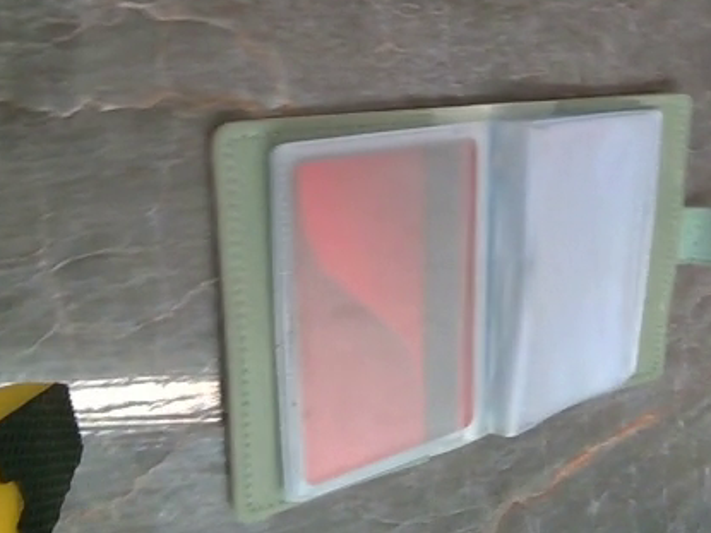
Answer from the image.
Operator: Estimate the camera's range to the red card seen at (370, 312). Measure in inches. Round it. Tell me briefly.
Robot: 7in.
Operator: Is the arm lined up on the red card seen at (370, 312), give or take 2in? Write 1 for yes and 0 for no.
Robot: 1
